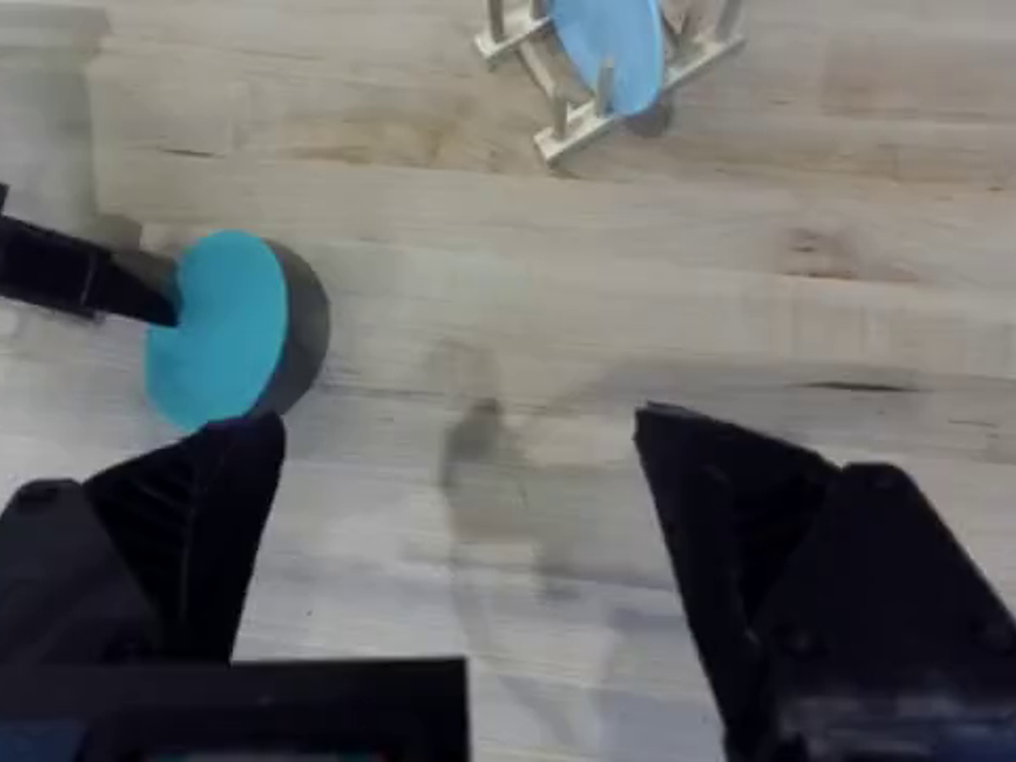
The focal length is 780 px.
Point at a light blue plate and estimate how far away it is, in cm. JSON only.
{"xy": [212, 358], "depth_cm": 43.4}
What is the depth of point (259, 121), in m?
0.47
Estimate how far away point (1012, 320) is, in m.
0.41
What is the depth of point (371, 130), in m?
0.46
